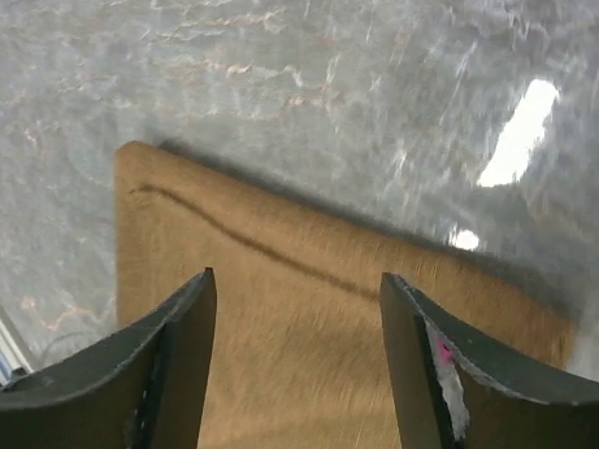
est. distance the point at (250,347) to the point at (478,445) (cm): 20.5
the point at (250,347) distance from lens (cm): 26.5
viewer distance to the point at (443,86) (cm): 17.2
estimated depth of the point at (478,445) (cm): 7.0
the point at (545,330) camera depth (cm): 15.9
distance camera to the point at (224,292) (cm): 26.9
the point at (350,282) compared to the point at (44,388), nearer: point at (44,388)
